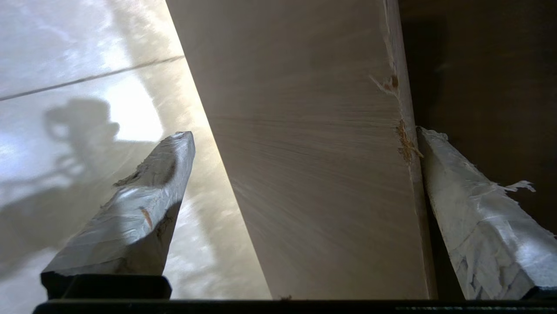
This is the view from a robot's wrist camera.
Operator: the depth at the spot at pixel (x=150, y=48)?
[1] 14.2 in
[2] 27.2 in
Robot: [1]
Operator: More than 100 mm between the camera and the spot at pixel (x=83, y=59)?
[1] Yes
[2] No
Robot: [1]
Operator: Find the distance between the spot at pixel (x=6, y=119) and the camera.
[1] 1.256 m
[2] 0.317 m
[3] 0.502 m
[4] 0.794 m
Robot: [2]
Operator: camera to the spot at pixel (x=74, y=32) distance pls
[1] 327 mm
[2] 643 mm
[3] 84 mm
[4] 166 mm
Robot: [1]
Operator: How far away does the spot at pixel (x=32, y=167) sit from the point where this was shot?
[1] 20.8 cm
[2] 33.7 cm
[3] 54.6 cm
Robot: [2]
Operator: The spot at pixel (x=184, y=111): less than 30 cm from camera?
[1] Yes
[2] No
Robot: [2]
